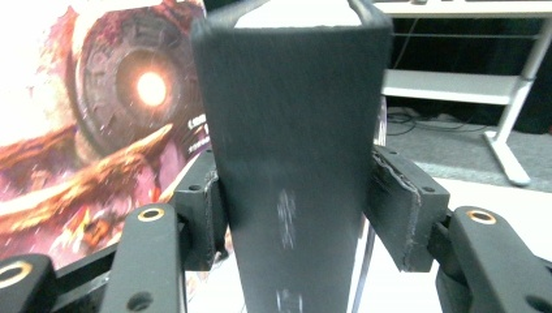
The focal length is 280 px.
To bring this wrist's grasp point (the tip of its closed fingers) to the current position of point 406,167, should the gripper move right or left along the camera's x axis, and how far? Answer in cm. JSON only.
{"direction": "right", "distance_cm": 3.0}

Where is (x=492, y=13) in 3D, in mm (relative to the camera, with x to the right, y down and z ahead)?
(852, -558, 1101)

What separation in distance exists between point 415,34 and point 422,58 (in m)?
0.141

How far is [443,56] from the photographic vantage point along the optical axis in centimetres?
162.0

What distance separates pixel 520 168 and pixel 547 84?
0.565m

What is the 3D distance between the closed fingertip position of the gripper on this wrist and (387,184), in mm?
37

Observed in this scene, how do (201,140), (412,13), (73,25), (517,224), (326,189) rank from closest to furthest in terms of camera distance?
(326,189) → (73,25) → (201,140) → (517,224) → (412,13)

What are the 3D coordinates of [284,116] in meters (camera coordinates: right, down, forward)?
(0.002, -0.009, 0.065)

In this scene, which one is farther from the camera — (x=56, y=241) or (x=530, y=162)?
(x=530, y=162)

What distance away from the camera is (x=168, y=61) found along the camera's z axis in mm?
193

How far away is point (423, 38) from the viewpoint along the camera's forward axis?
162.3 cm

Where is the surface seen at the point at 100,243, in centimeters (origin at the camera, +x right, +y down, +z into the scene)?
(-10.3, 5.1, 16.6)

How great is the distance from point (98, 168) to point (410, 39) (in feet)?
6.143

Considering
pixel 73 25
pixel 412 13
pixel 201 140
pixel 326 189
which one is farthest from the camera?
pixel 412 13

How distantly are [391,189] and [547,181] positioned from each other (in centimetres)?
174.5

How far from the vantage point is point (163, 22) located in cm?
18.8

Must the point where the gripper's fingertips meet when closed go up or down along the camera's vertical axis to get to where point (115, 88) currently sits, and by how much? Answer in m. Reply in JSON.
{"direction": "up", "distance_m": 0.047}

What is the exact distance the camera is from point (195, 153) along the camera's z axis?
0.723ft

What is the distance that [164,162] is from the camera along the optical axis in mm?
198

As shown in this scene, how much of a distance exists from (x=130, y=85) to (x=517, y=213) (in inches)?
14.96

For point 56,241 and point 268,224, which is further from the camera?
point 56,241

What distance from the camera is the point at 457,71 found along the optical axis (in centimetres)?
162.1

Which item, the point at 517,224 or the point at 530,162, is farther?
the point at 530,162

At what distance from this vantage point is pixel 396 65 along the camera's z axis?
5.777ft

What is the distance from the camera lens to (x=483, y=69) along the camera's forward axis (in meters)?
1.557

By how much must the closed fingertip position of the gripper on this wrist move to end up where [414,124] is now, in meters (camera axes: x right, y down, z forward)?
(0.913, -0.217, 1.756)

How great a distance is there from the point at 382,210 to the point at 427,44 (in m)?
1.877
